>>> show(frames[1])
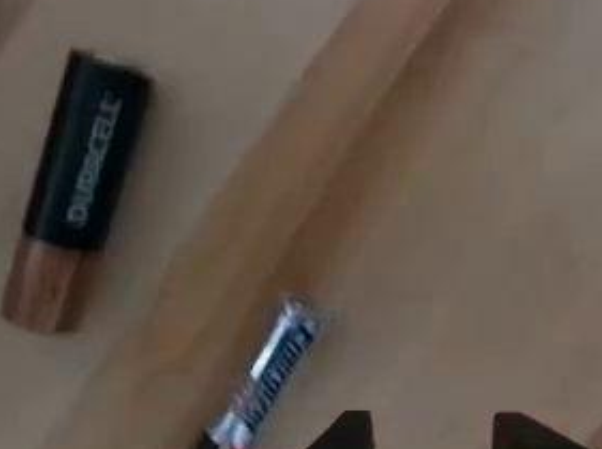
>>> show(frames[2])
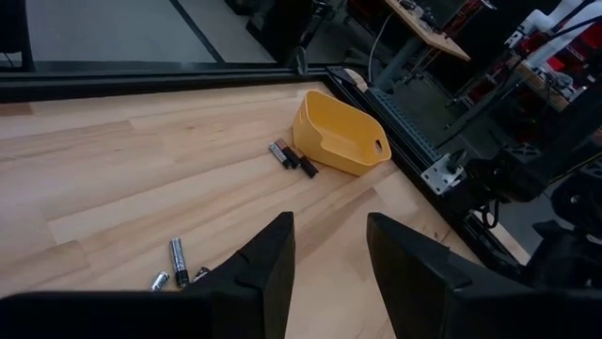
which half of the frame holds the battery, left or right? left
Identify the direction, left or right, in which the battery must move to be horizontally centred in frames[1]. right
